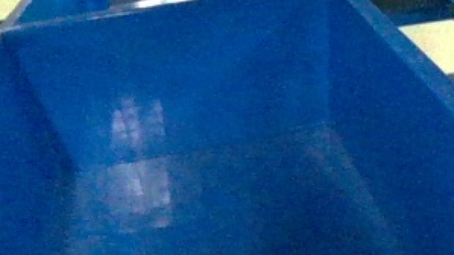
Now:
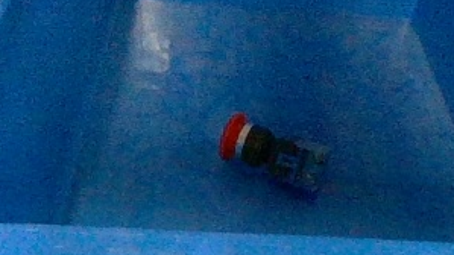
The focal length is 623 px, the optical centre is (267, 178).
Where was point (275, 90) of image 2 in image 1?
[211, 228]
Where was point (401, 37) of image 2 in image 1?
[322, 141]
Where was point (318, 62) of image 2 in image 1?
[248, 189]
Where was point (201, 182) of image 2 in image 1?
out of view
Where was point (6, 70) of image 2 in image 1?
out of view
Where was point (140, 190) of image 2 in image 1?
out of view
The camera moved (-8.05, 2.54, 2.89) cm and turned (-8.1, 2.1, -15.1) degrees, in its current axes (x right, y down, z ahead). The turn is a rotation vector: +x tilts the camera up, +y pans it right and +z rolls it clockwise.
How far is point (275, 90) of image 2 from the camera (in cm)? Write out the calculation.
Same point in image 1: (211, 228)
Lens distortion: small
With the camera's turn undone = (211, 228) rotated by (8.1, -2.1, 15.1) degrees = (189, 121)
Disparity in x = 189 − 275 = -86 px
Pixels from centre = 189 − 267 = -78 px
Depth = (focal length × move right − pixels from centre × move ahead) ÷ disparity = (623 × (-8.05) − (-78) × 2.89) ÷ (-86) = (-5015.15 − (-225.42)) ÷ (-86) = -4789.73 ÷ (-86) = 55.7 cm
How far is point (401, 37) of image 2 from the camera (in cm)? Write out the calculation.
Same point in image 1: (322, 141)
Lens distortion: small
With the camera's turn undone = (322, 141) rotated by (8.1, -2.1, 15.1) degrees = (320, 65)
Disparity in x = 320 − 401 = -81 px
Pixels from centre = 320 − 267 = 53 px
Depth = (focal length × move right − pixels from centre × move ahead) ÷ disparity = (623 × (-8.05) − 53 × 2.89) ÷ (-81) = (-5015.15 − 153.17) ÷ (-81) = -5168.32 ÷ (-81) = 63.8 cm
